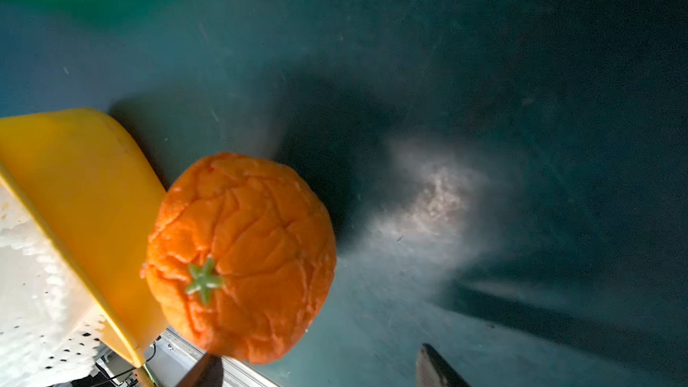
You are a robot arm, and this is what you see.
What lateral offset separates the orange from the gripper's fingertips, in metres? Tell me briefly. Just about 0.022 m to the left.
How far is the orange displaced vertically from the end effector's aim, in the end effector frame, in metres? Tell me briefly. Nudge it 0.043 m up.
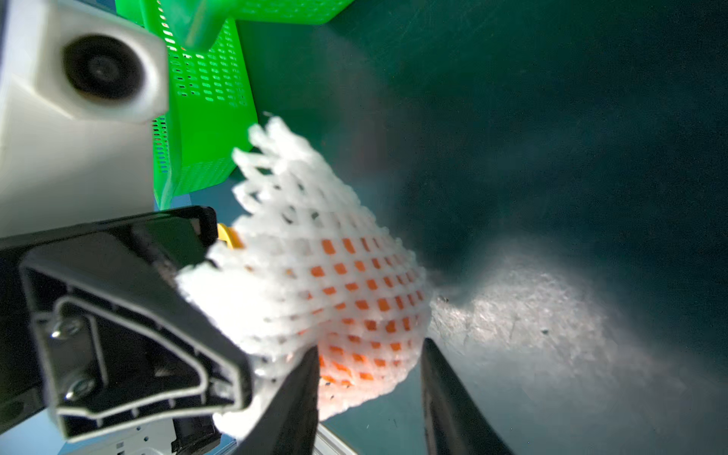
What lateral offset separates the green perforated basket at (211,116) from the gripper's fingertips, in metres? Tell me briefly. Just about 0.161 m to the left.
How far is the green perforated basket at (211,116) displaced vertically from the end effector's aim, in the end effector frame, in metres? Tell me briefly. Nudge it 0.054 m up.
